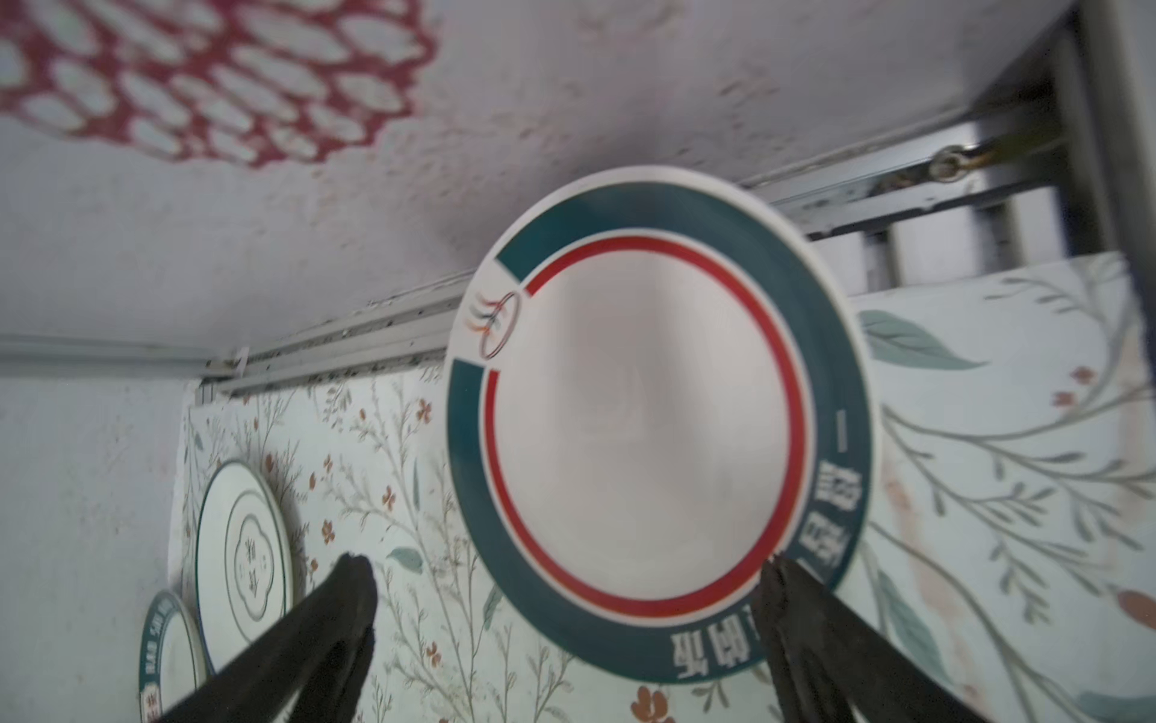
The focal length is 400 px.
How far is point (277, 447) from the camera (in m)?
0.34
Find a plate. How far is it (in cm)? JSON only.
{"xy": [660, 410], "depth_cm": 16.5}
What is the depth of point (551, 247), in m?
0.18
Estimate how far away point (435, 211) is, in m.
0.21
